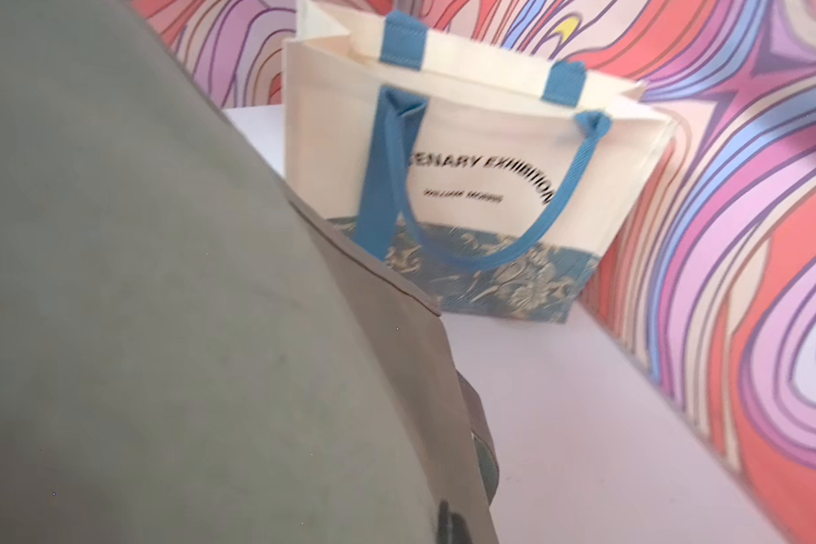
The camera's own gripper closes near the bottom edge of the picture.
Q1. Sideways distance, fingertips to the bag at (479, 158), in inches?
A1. Estimate: 1.3 inches to the right.

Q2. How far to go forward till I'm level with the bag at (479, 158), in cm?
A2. Roughly 34.7 centimetres ahead of the tips.

